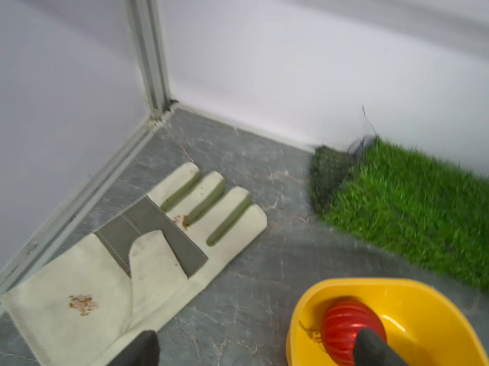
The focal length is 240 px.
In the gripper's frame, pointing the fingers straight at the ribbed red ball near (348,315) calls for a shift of 8.7 centimeters right and 8.8 centimeters down.
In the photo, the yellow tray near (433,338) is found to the right of the gripper.
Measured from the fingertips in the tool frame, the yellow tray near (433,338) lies 18.1 centimeters right, 12.7 centimeters down and 9.5 centimeters forward.
